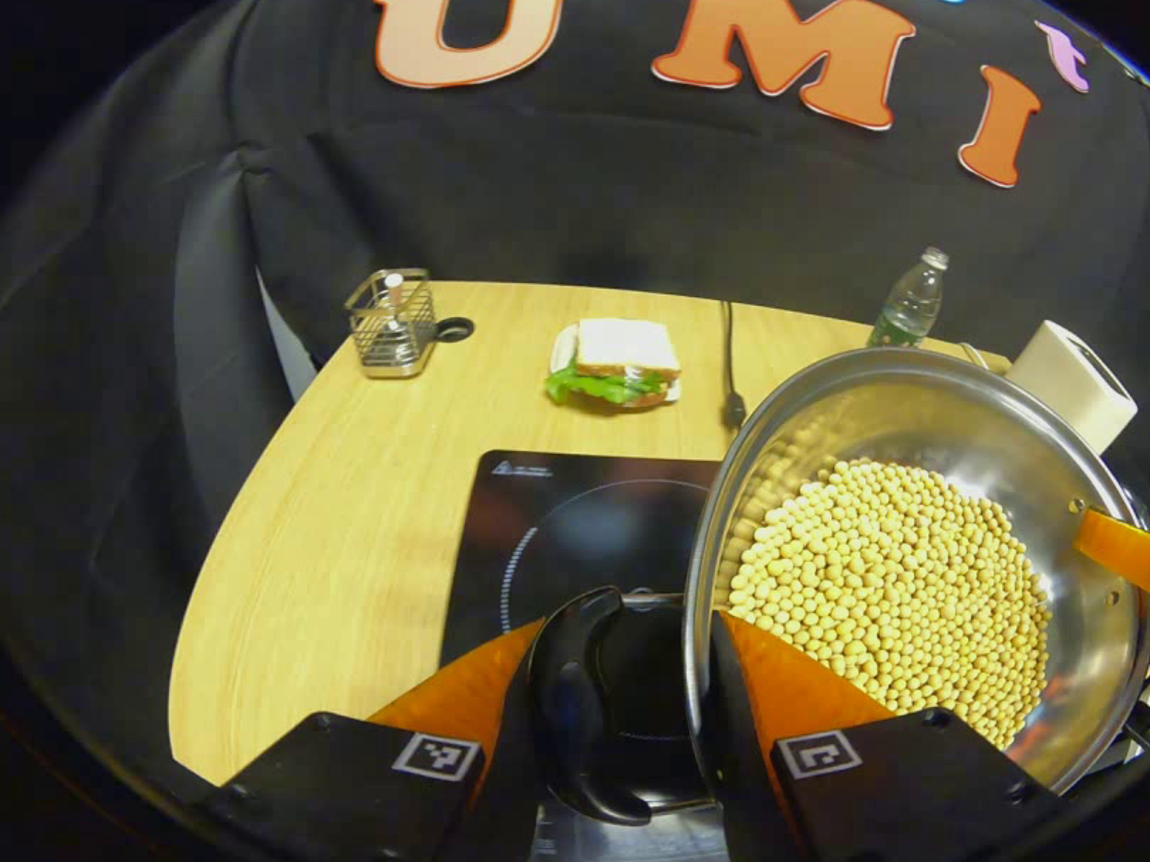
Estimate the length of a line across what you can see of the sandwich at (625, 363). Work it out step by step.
Physical span ≈ 11.2 cm
Edge pixels: (568, 359), (680, 367)
Span in pixels = √((680 - 568)² + (367 - 359)²) = 112 px
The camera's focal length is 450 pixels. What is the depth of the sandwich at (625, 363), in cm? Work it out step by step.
Distance = focal length × physical span / span in pixels = 450 × 11.2 / 112 = 45.0 cm
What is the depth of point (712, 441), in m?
0.442
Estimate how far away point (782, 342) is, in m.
0.600
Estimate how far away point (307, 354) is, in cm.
74.2
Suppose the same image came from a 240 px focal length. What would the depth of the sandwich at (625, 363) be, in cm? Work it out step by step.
Distance = focal length × physical span / span in pixels = 240 × 11.2 / 112 = 24.0 cm
